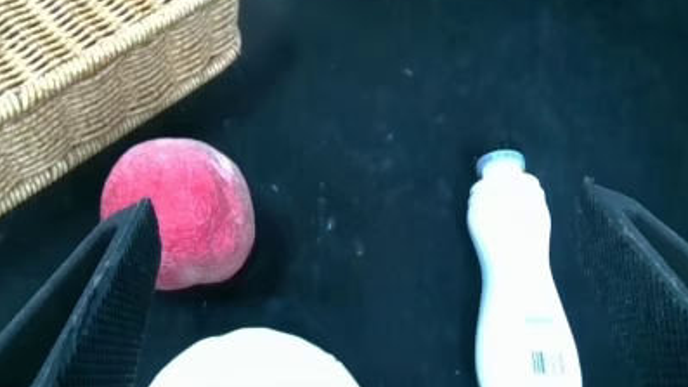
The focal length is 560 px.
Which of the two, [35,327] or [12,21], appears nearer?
[35,327]

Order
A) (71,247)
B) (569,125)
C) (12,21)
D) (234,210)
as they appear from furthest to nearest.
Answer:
(569,125) → (12,21) → (71,247) → (234,210)

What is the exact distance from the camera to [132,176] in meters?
0.22

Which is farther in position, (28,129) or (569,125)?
(569,125)

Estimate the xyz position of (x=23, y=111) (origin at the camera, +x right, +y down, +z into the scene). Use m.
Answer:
(-0.134, -0.034, 0.229)

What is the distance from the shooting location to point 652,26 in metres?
0.42

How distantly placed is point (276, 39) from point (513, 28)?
6.50 inches

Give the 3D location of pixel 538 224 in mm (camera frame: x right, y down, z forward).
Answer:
(98, 16, 288)

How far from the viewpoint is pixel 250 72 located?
33.2 centimetres

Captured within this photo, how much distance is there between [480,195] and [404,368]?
99 millimetres

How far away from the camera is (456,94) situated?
1.172 feet

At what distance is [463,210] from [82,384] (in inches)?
10.35

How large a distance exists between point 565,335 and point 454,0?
0.790ft

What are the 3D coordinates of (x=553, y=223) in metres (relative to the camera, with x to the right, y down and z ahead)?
(0.121, 0.017, 0.328)

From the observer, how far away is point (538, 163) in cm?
34.6

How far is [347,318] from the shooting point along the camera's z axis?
27.7 centimetres

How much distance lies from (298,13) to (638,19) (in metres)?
0.25

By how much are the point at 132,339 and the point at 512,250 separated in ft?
0.71

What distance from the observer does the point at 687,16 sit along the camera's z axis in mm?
436

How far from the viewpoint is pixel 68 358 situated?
7.6cm

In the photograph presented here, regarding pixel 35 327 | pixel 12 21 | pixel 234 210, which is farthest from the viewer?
pixel 12 21

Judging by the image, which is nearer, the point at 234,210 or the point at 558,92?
the point at 234,210

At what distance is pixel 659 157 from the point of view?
14.50 inches
